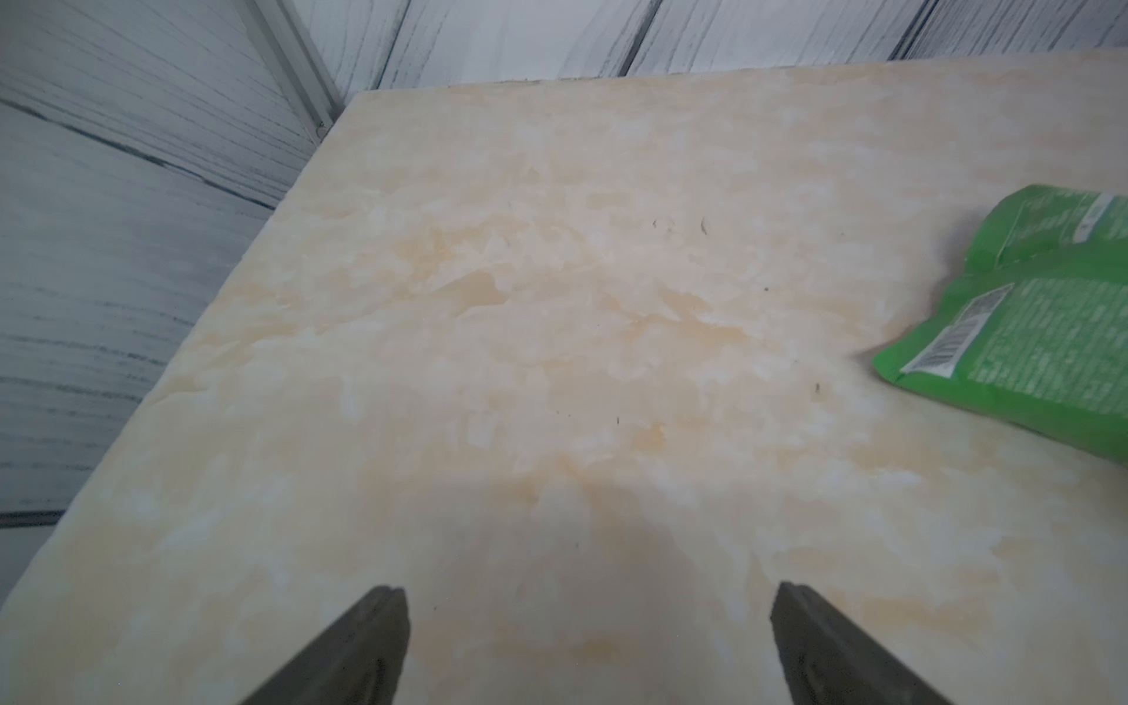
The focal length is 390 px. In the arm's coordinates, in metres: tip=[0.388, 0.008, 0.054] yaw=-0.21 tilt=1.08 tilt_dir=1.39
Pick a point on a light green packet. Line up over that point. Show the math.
Light green packet: at (1038, 329)
Going straight down, the gripper lands at: (585, 615)
Offset right in the picture ≈ 0.161 m
Offset up in the picture ≈ 0.075 m
Picture right, in the arm's axes = (cos(yaw), sin(yaw)) = (cos(-0.21), sin(-0.21)) = (0.978, -0.208)
Picture up, in the arm's axes = (-sin(yaw), cos(yaw)) = (0.208, 0.978)
Move = offset right * picture right + offset up * picture up = 0.161 * (0.978, -0.208) + 0.075 * (0.208, 0.978) = (0.173, 0.040) m
New position = tip + move = (0.388, 0.008) + (0.173, 0.040) = (0.561, 0.048) m
Distance to move = sqrt(0.173^2 + 0.040^2) = 0.178 m
Lined up before the move (within 0.02 m)? 0.178 >= 0.02, so no
